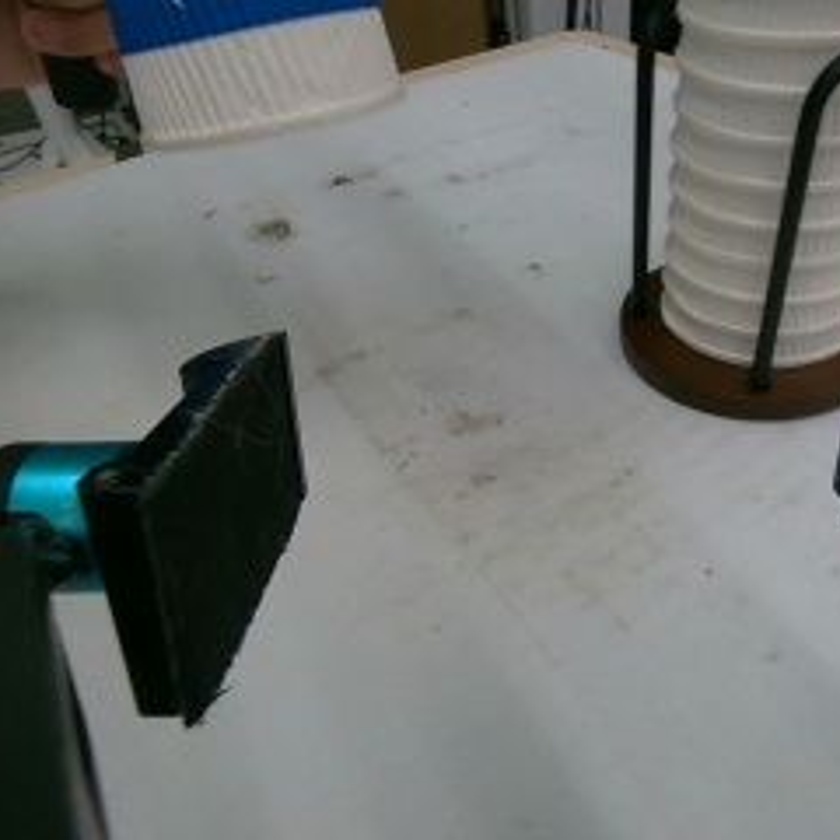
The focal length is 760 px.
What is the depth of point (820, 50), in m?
0.212
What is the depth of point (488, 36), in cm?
201.5
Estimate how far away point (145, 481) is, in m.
0.069
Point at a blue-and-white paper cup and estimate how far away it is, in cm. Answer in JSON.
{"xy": [239, 64], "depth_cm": 18.3}
